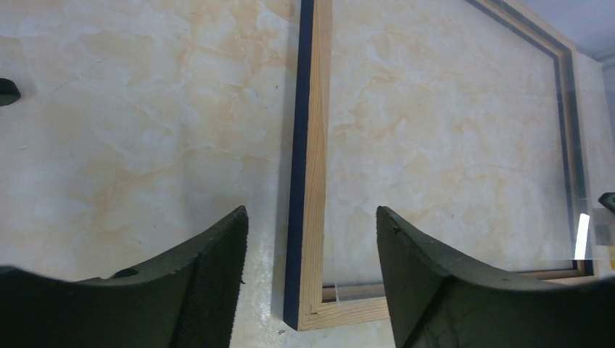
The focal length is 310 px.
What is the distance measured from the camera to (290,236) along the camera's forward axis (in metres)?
0.20

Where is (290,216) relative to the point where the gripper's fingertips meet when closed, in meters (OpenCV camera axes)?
(-0.014, 0.008, 0.053)

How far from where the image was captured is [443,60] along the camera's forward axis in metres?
0.31

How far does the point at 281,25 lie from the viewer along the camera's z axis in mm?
219

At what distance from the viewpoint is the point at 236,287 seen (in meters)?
0.12

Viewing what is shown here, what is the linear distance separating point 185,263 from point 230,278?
0.04 metres

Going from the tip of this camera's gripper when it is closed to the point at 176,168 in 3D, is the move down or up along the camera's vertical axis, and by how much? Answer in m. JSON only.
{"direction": "up", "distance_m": 0.022}

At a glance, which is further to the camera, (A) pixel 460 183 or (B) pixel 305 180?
(A) pixel 460 183

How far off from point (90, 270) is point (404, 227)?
14.5 centimetres

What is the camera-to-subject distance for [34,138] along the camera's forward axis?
0.14 meters

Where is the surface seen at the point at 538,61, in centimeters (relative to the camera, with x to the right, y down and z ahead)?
(31.0, -15.4, 42.6)

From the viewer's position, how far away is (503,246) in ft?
1.07

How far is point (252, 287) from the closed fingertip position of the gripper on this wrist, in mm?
70

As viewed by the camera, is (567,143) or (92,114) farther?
(567,143)

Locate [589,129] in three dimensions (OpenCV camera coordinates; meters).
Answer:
(0.441, -0.071, 0.494)

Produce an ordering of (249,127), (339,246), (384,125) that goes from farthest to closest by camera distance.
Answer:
(384,125) → (339,246) → (249,127)

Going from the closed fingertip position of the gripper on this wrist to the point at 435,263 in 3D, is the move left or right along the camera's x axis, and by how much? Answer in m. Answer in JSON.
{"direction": "right", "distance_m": 0.032}

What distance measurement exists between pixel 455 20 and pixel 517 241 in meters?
0.25

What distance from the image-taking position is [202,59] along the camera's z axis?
0.19 metres

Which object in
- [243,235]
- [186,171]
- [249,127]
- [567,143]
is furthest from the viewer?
[567,143]

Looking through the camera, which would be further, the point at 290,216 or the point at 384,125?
the point at 384,125

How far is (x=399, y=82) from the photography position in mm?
273

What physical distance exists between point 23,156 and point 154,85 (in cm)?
6.8

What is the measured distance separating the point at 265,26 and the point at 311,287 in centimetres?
17.3

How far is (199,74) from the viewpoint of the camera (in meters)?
0.18

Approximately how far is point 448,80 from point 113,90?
288 mm

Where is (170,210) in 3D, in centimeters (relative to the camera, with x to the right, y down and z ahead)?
(-7.7, 2.0, 16.8)
